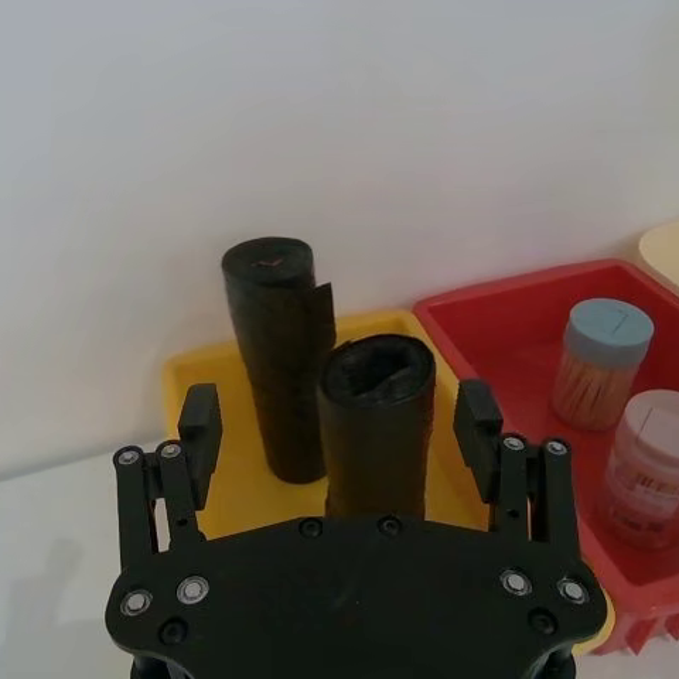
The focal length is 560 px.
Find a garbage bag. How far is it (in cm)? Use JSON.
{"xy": [378, 426], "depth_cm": 20.8}
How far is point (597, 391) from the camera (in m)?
0.37
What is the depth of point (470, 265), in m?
0.42
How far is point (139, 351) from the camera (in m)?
0.36
